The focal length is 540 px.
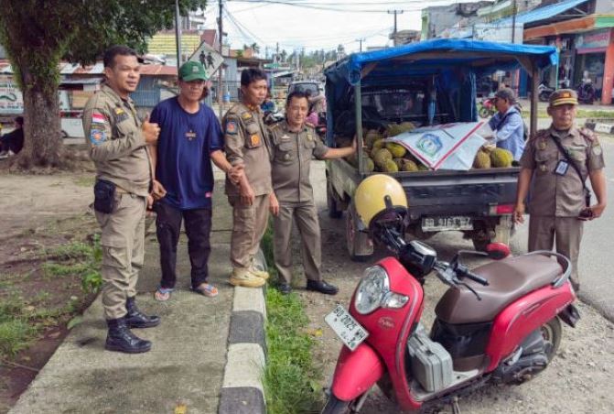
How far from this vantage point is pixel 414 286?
2.60 metres

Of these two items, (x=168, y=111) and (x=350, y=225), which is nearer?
(x=168, y=111)

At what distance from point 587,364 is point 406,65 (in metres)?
4.29

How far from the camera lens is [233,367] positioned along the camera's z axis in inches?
118

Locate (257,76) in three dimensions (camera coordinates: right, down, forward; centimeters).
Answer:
(-36, -96, 398)

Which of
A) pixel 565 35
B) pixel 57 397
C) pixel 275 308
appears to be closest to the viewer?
pixel 57 397

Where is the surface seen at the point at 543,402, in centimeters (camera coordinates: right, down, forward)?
(141, 117, 324)

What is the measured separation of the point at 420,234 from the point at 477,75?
3081 millimetres

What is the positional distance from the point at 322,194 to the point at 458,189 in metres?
4.67

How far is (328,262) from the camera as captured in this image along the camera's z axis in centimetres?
595

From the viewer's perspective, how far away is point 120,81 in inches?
123

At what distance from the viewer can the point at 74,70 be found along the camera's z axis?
20438 mm

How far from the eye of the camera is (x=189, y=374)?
2.94m

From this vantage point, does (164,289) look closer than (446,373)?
No

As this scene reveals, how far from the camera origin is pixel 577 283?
426 cm

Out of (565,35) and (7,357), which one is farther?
(565,35)

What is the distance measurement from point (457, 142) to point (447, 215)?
787 millimetres

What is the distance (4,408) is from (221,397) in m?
1.18

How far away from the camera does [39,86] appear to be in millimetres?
11305

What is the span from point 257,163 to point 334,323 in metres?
1.79

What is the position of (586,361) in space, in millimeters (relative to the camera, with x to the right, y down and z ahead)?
(1908, 1054, 3701)

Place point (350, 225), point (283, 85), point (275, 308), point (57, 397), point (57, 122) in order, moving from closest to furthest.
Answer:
1. point (57, 397)
2. point (275, 308)
3. point (350, 225)
4. point (57, 122)
5. point (283, 85)

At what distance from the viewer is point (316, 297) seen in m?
4.91
